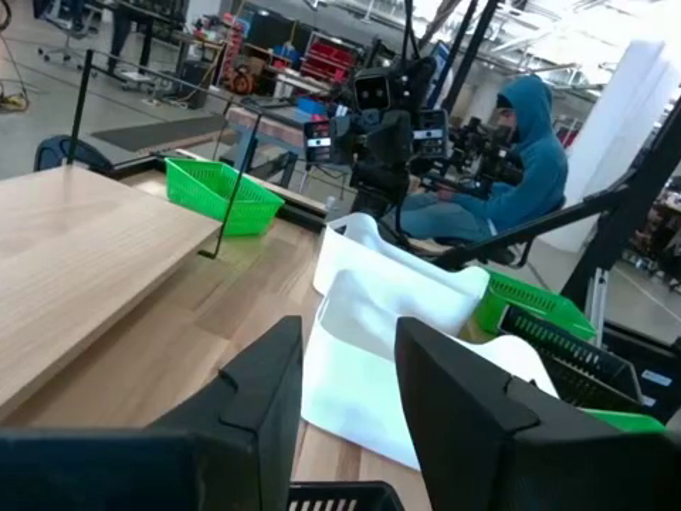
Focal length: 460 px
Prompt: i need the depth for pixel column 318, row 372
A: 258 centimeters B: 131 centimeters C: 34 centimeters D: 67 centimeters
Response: C

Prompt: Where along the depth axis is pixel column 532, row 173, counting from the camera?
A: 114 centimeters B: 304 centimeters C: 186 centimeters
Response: C

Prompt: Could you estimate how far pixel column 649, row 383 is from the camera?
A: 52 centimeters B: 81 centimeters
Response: B

